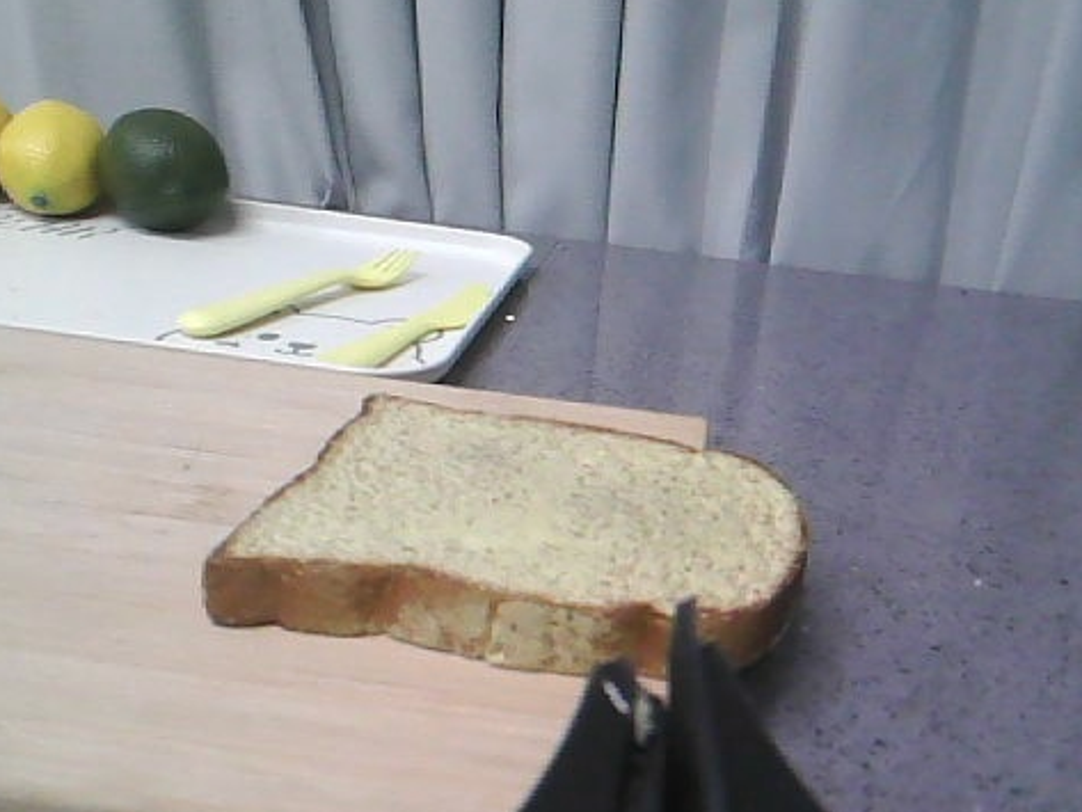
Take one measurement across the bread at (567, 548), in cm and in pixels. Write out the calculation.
Real size ≈ 14.0 cm
Edges: (263, 503), (799, 584)
Size in the image = sqrt((799 - 263)^2 + (584 - 503)^2) = 542 px
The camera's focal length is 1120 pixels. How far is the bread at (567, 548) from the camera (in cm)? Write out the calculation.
Distance from the camera = focal length * real size / size in the image = 1120 * 14.0 / 542 = 28.9 cm
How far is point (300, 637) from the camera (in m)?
0.273
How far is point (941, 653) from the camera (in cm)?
32.8
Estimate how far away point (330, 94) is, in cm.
75.0
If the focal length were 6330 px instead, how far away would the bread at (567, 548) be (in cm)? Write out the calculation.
Distance from the camera = focal length * real size / size in the image = 6330 * 14.0 / 542 = 163.5 cm
